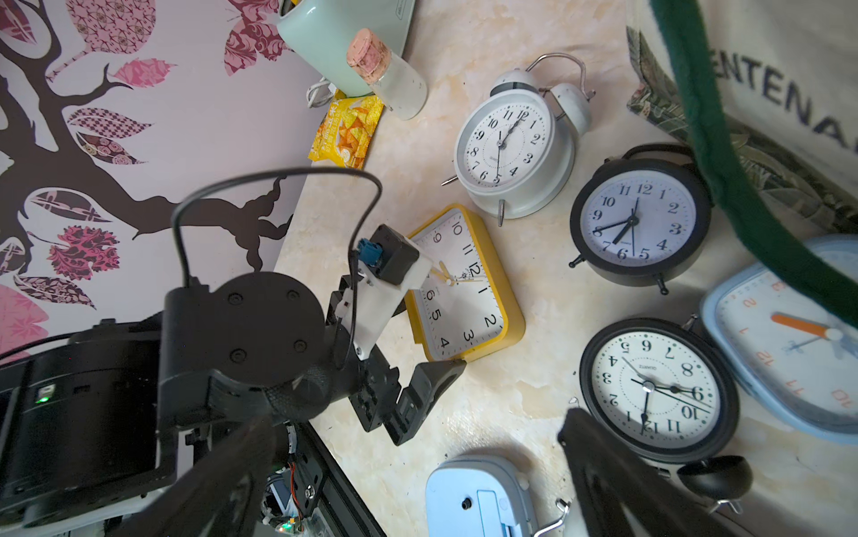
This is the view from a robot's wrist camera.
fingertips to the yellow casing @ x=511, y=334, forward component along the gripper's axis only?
Estimated 6.2 inches.

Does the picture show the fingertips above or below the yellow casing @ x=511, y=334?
In the picture, the fingertips are below the yellow casing @ x=511, y=334.

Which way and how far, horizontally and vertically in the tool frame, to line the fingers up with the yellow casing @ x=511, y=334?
Move 3.3 inches right and 3.7 inches down.

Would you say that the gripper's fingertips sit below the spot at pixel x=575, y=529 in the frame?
No.

